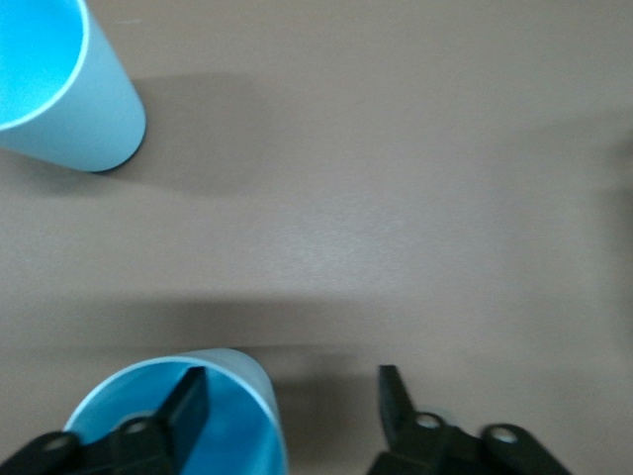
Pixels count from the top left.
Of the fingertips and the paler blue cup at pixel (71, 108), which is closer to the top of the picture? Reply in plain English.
The paler blue cup at pixel (71, 108) is closer to the top edge than the fingertips.
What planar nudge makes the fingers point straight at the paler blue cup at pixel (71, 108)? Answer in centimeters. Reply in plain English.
In the plane at right angles to the fingers, the tool must move to align with the paler blue cup at pixel (71, 108) by 8.9cm to the left and 11.3cm up.
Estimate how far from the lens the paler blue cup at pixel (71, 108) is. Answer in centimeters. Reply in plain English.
From the viewpoint of this photo, the paler blue cup at pixel (71, 108) is 15.3cm away.
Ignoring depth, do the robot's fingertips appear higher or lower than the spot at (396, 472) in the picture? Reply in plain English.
In the picture, the robot's fingertips appear higher than the spot at (396, 472).
